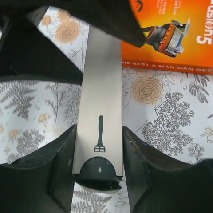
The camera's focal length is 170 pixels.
How much do the fingers need to go left or right to get in line with the orange box @ (x=176, y=40)? No need to be exact. Right by 97 mm
From the wrist camera view, how far is the slim box @ (x=99, y=111) from the fingertips? No need to be exact. About 23 mm
How far must the end effector move forward until its tips are level with the orange box @ (x=176, y=40)? No need to be exact. About 128 mm
